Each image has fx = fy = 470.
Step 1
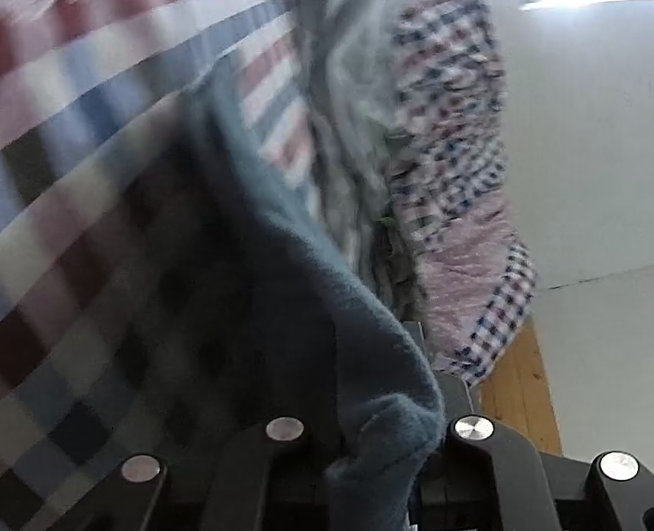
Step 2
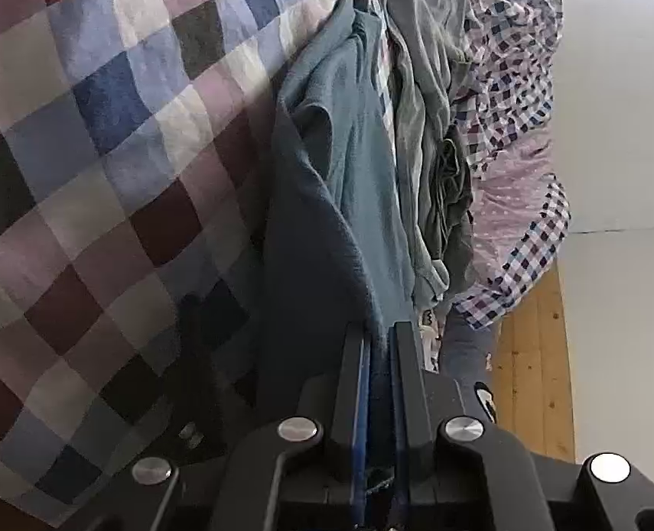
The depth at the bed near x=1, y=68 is 9.6 centimetres.
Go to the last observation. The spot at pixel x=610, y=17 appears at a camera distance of 114.1 centimetres.
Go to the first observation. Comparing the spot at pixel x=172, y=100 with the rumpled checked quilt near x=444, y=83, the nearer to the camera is the spot at pixel x=172, y=100.
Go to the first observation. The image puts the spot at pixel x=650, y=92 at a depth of 125.2 centimetres.
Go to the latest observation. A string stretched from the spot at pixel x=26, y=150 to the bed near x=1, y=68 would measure 2.5 centimetres.
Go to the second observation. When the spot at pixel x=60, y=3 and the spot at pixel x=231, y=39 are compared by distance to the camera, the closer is the spot at pixel x=60, y=3.
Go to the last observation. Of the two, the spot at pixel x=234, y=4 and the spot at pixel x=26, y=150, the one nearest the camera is the spot at pixel x=26, y=150.
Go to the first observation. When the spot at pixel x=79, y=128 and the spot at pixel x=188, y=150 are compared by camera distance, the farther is the spot at pixel x=188, y=150.
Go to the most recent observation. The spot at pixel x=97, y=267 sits 14.6 centimetres from the camera.
